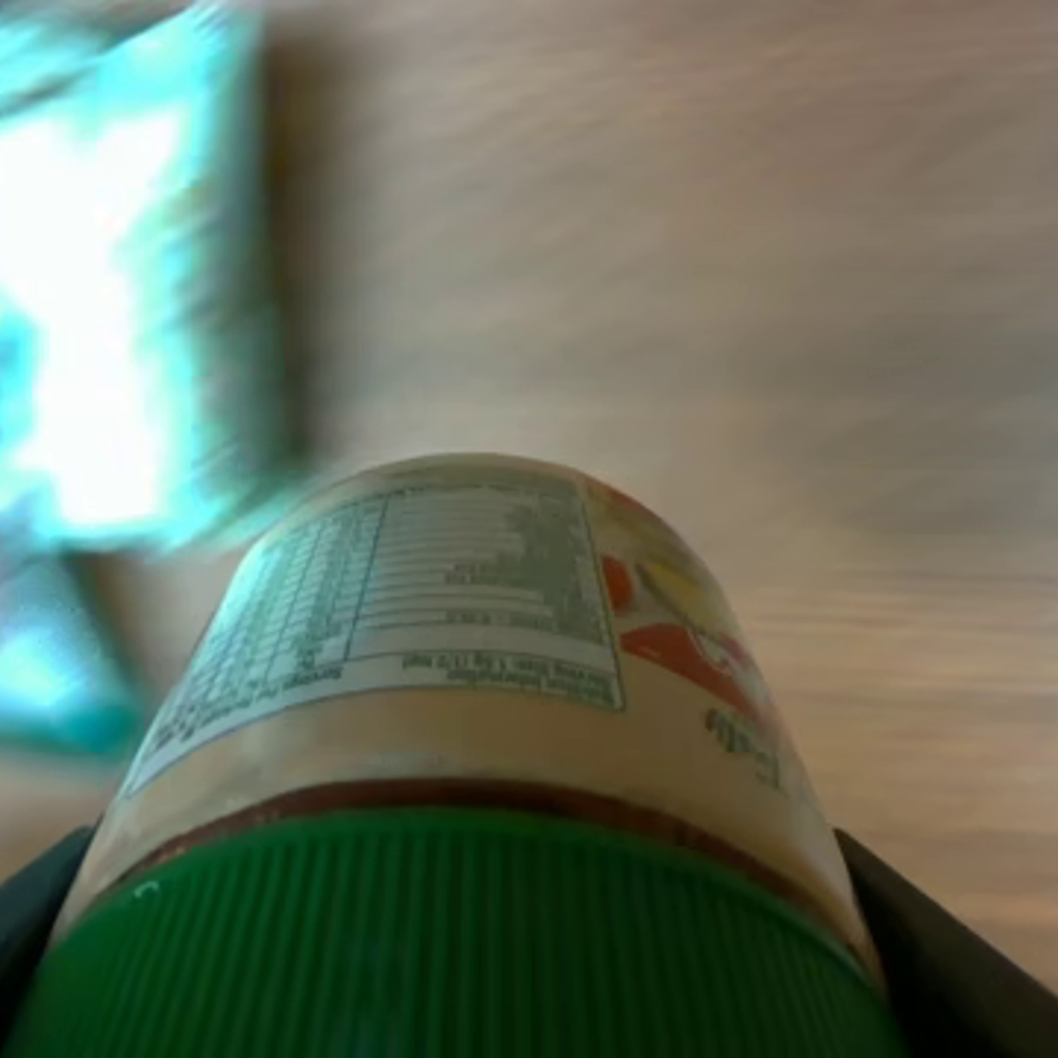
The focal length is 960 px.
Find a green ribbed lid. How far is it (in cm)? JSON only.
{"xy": [404, 930], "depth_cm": 5.6}
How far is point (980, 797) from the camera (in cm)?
22.4
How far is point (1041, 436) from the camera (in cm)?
17.3
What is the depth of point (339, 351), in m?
0.21
